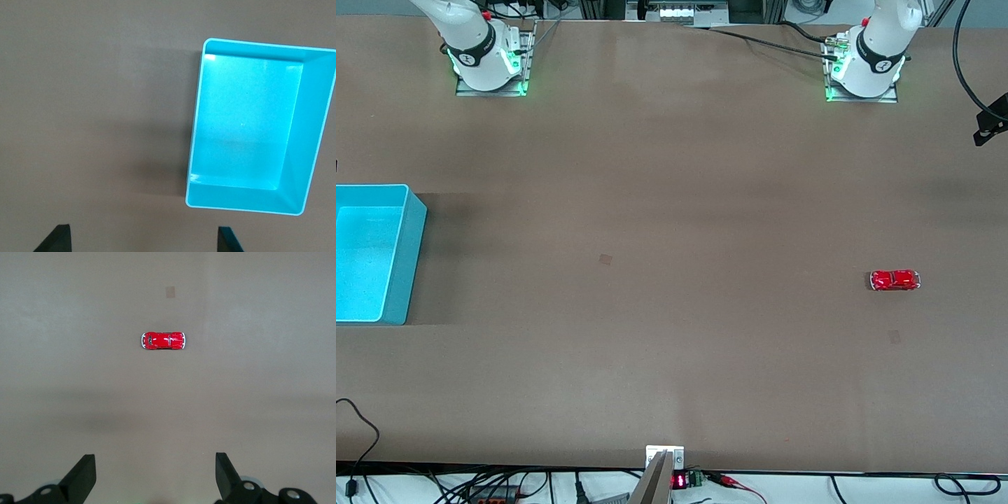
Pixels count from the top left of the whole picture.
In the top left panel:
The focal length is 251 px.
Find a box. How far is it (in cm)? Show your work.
Position in the image: (320, 129)
Endpoints: (254, 211), (271, 44)
Size in pixels = √((271 - 254)² + (211 - 44)²) = 168 px
Real size ≈ 31.8 cm
Distance = focal length · real size / size in pixels = 251 · 31.8 / 168 = 47.5 cm
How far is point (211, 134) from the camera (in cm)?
56.7
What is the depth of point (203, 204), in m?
0.51
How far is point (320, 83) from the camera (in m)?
0.47
